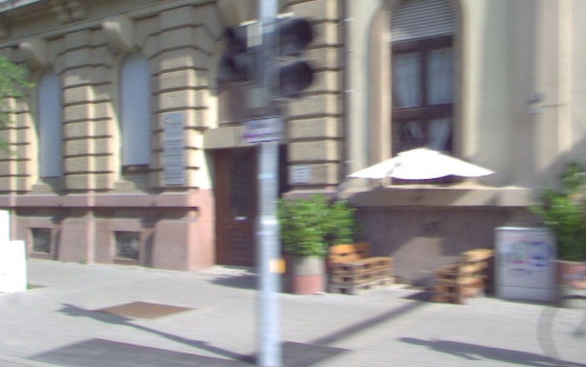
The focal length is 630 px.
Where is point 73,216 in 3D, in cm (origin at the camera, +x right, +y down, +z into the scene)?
(-544, 80, 1610)

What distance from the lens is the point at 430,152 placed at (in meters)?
10.5

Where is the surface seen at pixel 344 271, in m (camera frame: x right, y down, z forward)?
(0.83, 1.36, 10.10)

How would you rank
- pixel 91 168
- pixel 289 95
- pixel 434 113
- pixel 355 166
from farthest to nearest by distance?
pixel 91 168
pixel 355 166
pixel 434 113
pixel 289 95

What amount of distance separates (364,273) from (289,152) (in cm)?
688

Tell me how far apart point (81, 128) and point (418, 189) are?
9103 mm

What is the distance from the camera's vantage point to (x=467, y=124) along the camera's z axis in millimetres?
10248

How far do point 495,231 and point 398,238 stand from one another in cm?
174

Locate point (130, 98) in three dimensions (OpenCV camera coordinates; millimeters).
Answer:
(-3906, -1975, 15682)

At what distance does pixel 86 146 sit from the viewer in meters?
15.8

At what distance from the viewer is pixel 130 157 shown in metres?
15.6

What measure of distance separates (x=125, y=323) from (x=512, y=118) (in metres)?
6.45

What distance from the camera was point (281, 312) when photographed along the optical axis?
28.7ft

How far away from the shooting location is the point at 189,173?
13.7 m

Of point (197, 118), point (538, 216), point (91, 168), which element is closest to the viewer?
point (538, 216)

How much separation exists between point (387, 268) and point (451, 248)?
1148 mm

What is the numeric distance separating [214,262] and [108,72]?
5.22 metres

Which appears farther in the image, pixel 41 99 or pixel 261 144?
pixel 41 99

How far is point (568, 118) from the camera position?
9.34 m

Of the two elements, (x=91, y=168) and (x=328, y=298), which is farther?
(x=91, y=168)

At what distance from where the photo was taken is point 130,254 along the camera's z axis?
15252 mm

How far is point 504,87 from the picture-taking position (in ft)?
32.6

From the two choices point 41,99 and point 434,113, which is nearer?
point 434,113
